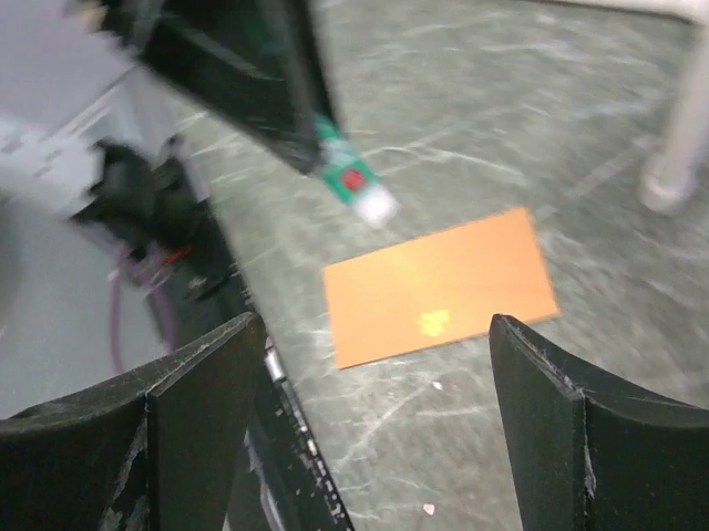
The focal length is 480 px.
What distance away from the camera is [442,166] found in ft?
1.637

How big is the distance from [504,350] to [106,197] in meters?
0.456

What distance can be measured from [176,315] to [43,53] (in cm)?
40.7

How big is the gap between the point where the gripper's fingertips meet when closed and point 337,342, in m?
0.351

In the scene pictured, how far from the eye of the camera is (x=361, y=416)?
468mm

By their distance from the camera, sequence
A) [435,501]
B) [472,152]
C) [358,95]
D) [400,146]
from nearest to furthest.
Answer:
1. [435,501]
2. [472,152]
3. [400,146]
4. [358,95]

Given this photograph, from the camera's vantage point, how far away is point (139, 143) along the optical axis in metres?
0.691

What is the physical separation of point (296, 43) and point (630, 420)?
0.577 feet

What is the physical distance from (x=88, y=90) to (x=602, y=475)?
851mm

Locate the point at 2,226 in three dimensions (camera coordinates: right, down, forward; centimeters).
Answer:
(-51.8, -5.8, 75.3)

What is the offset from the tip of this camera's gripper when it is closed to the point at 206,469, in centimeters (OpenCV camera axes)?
(-3.9, 2.6, -4.2)

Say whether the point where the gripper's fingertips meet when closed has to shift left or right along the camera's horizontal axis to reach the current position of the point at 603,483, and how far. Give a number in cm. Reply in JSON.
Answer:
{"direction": "right", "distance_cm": 2.8}

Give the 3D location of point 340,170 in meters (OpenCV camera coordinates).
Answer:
(-0.005, -0.040, 0.206)

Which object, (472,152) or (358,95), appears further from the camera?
(358,95)

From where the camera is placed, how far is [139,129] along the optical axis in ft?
2.286

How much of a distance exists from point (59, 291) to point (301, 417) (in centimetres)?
40.3

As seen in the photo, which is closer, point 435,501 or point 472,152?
point 435,501

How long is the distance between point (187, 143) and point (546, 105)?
45.5cm

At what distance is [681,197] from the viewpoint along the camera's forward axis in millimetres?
366

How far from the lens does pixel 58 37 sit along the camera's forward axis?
26.12 inches

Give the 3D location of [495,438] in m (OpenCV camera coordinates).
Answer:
(0.125, 0.152, 0.413)

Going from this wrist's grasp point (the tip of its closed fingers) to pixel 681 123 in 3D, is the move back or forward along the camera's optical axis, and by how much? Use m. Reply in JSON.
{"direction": "forward", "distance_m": 0.134}

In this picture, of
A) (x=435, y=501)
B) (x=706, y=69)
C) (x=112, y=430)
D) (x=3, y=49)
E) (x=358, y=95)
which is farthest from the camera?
(x=3, y=49)

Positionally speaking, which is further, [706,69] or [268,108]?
[706,69]

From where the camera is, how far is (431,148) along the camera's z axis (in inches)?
20.04

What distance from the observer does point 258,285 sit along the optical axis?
0.553 m

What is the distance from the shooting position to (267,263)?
556 millimetres
